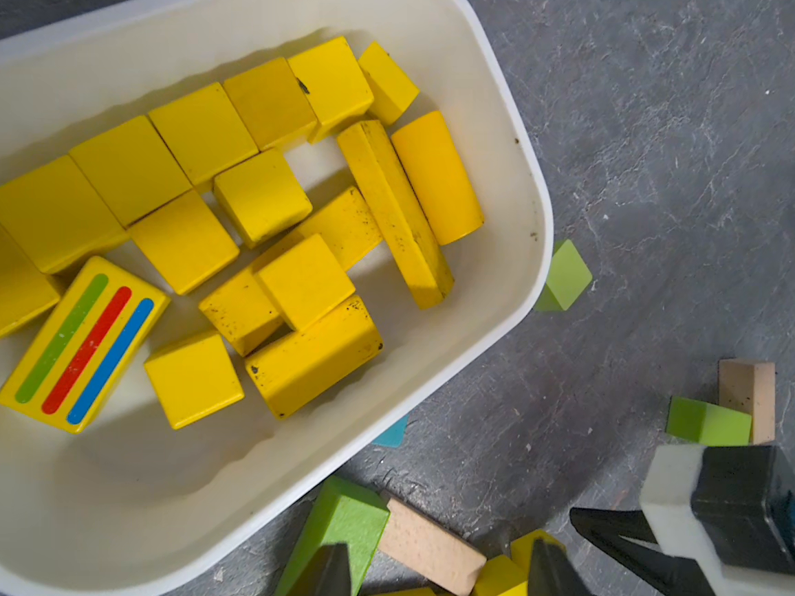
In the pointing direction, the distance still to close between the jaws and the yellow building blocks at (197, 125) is 13.5cm.
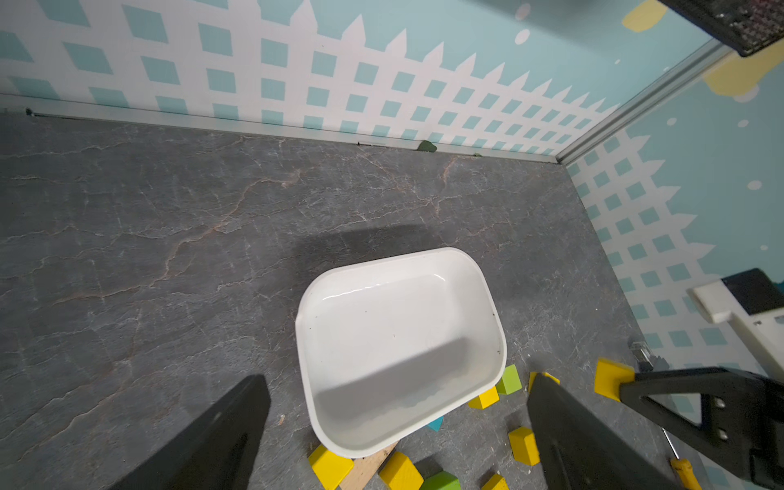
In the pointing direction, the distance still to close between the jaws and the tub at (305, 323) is 14.4cm.
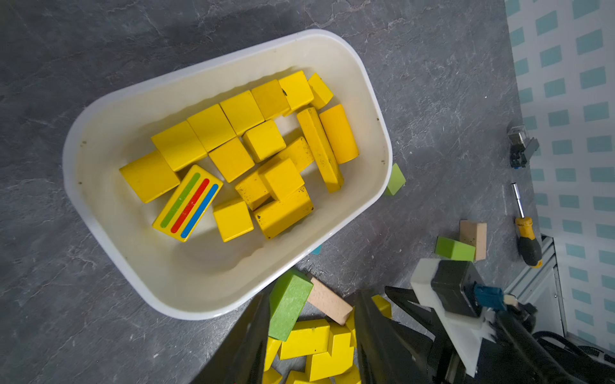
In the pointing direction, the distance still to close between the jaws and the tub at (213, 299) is 5.3cm.
